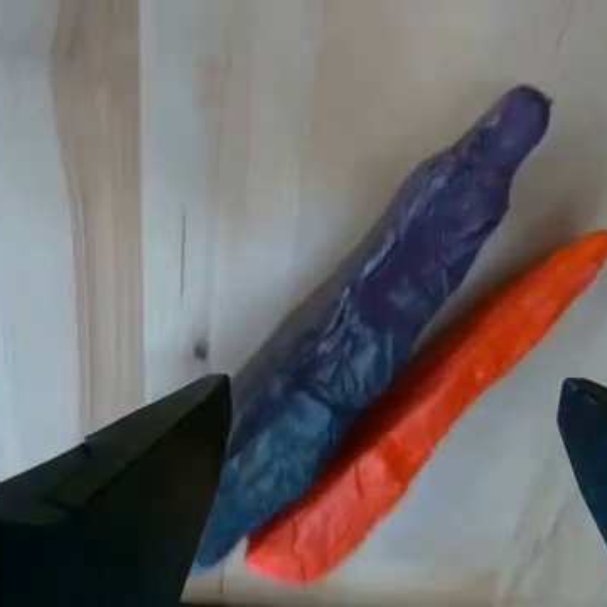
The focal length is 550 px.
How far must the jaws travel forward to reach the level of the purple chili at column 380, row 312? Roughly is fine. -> 1 inch.
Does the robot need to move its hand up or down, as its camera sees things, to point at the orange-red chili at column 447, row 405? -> Down.
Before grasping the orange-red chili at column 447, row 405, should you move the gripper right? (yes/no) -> Yes.
